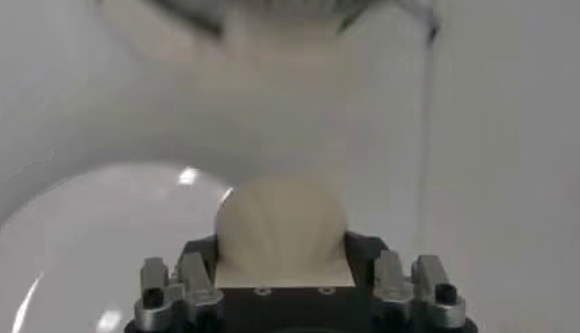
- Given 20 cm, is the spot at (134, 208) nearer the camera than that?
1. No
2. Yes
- 1
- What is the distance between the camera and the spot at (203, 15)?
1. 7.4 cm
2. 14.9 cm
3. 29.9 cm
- 3
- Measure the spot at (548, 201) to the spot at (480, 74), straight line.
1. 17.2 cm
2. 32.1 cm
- 1
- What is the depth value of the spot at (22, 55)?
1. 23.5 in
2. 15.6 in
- 2
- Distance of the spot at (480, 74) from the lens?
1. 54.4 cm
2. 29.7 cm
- 1
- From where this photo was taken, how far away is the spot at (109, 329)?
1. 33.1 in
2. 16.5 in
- 2
